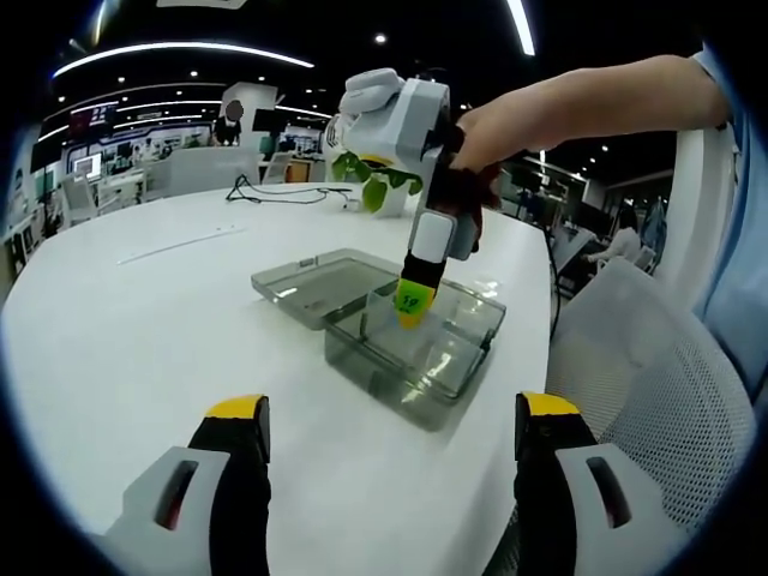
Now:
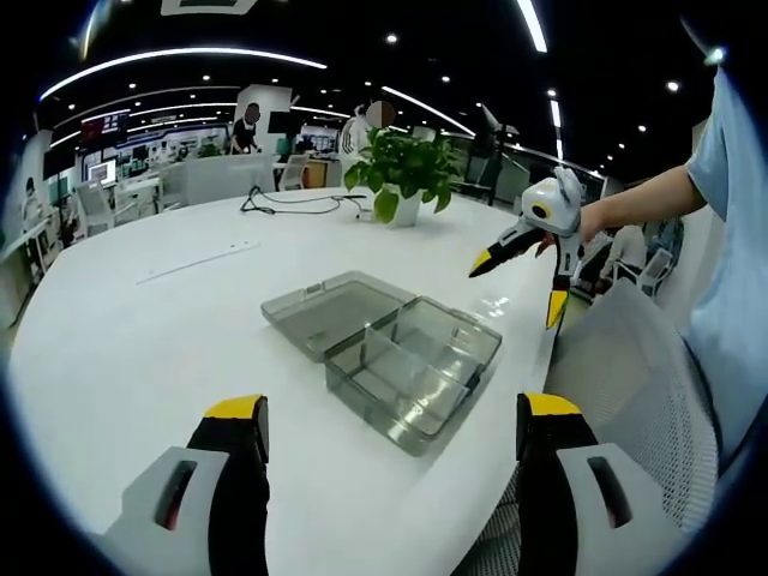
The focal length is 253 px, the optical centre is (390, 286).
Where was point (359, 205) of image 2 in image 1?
[346, 196]
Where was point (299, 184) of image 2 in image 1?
[282, 181]
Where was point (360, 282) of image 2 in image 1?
[353, 259]
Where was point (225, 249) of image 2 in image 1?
[210, 232]
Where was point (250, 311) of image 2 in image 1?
[240, 286]
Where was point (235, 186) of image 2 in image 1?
[219, 180]
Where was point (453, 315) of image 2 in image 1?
[453, 287]
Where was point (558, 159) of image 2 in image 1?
[540, 161]
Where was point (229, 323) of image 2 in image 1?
[215, 298]
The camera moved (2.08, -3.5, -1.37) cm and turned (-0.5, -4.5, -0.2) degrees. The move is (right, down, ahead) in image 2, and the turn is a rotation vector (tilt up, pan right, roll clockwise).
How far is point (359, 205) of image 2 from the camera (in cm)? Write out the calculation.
In image 1: (346, 196)
Lens distortion: small
Without the rotation = (346, 196) rotated by (0.5, 4.5, 0.2) degrees = (366, 194)
Shift in y = 194 - 205 = -11 px
Pixels from centre = 194 - 286 = -92 px
Depth = (focal length × move down - pixels from centre × move ahead) / shift = (253 × (-3.5) - (-92) × (-1.37)) / (-11) = (-885.5 - 126.04) / (-11) = -1011.54 / (-11) = 92.0 cm
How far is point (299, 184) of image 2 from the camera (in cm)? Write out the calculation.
In image 1: (282, 181)
Lens distortion: too large to triangulate
Estimated depth ≈ 284.1 cm
